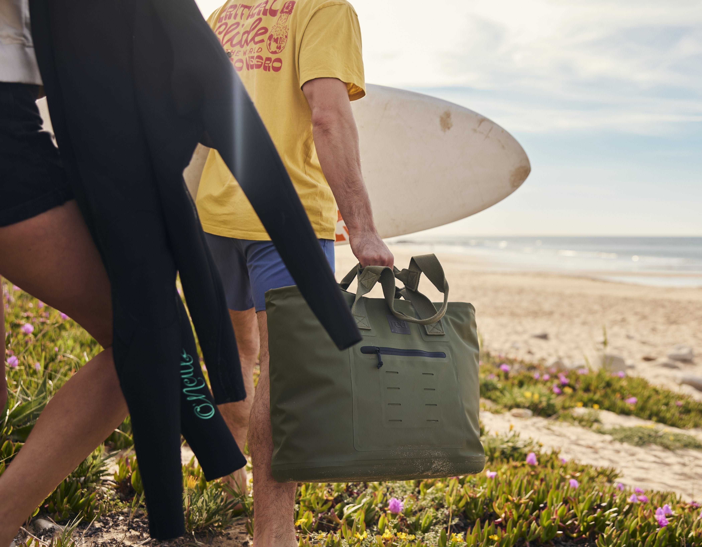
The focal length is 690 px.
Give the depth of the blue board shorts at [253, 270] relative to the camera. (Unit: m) Maybe 1.653 m.
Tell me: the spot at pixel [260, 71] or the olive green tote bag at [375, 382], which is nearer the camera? That's the olive green tote bag at [375, 382].
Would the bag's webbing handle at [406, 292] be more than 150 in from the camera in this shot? no
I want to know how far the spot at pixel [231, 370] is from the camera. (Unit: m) Somewhere near 1.306 m.
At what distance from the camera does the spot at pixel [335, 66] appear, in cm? Maybe 160.2 cm.
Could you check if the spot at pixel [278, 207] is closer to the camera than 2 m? yes
